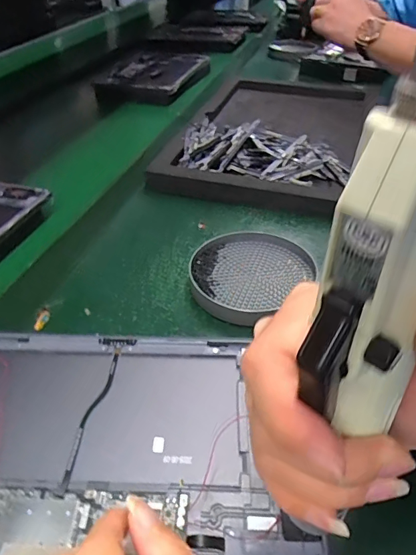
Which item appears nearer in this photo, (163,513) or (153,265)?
(163,513)

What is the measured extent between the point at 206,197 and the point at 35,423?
0.33 metres

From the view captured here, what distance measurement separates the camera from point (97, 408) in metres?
0.28

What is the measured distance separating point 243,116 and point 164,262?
1.332ft

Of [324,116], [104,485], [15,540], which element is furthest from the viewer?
[324,116]

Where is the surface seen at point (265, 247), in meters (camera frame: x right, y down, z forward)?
(0.057, -0.030, 0.432)

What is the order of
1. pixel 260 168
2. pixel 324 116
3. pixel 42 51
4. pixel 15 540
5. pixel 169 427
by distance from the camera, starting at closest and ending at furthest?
pixel 15 540
pixel 169 427
pixel 260 168
pixel 324 116
pixel 42 51

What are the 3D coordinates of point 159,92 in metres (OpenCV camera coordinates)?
(-0.087, -0.333, 0.776)

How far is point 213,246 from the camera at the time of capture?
430 mm

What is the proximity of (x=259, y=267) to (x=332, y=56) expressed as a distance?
0.74 m

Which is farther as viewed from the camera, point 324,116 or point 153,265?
point 324,116

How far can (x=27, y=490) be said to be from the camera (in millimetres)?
232

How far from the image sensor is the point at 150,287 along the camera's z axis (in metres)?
0.40

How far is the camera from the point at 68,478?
0.24m

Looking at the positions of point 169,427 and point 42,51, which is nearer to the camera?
point 169,427

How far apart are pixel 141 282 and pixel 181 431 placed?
174mm

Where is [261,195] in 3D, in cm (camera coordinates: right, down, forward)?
(6.2, -9.4, 49.4)

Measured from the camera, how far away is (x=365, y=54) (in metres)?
0.75

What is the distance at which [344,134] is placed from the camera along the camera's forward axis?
2.162 feet

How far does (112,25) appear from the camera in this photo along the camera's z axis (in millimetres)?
1596

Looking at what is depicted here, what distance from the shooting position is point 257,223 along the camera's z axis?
483mm

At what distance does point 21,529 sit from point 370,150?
235mm

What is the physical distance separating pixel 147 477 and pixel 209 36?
3.828 ft
